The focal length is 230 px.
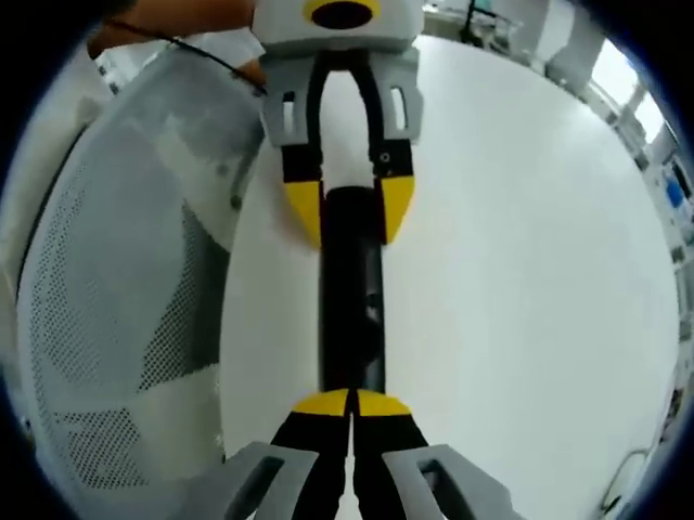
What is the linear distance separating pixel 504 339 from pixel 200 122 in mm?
1029

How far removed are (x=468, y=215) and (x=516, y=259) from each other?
0.055 m

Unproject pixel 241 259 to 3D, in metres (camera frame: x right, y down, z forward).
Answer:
(-0.082, -0.014, 0.162)

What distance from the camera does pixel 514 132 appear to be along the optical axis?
191 mm

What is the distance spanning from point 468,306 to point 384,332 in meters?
0.064

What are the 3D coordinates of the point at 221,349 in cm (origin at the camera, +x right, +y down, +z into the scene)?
(-9.4, 5.3, 14.5)

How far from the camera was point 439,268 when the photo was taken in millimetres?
153

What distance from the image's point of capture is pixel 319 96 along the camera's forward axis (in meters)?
0.108

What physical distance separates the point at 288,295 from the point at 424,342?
96 millimetres

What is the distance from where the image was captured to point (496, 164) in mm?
176

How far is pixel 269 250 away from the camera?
16.2cm

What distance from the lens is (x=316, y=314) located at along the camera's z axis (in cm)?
14.9

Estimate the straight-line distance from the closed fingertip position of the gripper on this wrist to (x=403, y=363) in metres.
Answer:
0.026

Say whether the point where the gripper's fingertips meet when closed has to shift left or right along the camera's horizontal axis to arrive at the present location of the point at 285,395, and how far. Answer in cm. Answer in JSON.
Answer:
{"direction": "left", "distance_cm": 5.4}

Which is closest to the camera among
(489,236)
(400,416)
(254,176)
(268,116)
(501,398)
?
(400,416)

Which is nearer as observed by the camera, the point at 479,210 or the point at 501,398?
the point at 501,398

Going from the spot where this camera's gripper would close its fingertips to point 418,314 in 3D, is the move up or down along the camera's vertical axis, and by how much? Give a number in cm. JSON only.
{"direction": "up", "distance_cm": 3.1}

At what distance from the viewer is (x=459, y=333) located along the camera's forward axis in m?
0.140

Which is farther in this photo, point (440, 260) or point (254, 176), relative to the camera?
point (254, 176)

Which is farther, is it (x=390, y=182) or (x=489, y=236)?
(x=489, y=236)

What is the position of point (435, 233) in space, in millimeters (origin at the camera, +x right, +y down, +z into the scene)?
(64, -33, 160)

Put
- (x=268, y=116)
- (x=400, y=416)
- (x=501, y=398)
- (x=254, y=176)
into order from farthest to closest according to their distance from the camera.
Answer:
(x=254, y=176) > (x=501, y=398) > (x=268, y=116) > (x=400, y=416)

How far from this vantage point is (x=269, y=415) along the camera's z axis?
132mm

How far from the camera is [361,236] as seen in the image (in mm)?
149

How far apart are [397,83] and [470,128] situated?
0.518 feet

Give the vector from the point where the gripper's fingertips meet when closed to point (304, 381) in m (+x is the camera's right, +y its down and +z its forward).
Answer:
(-0.041, 0.013, 0.010)

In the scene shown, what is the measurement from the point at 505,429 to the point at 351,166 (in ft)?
0.827
